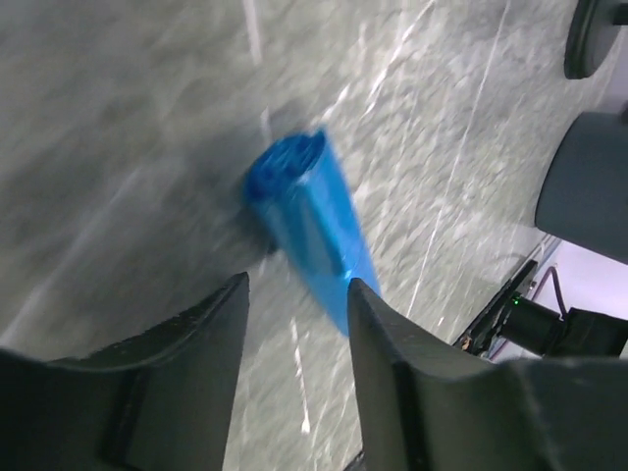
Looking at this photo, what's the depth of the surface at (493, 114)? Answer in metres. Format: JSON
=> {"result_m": 0.275}
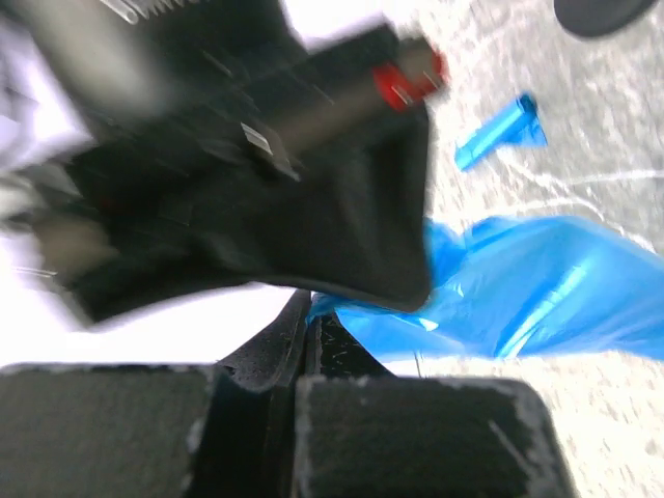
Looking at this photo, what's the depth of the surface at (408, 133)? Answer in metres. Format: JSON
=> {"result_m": 0.114}
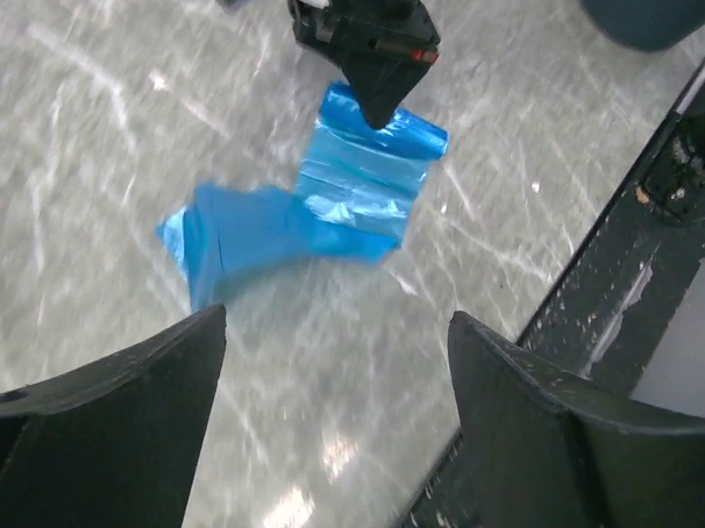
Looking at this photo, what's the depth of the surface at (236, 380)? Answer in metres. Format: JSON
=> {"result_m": 0.387}
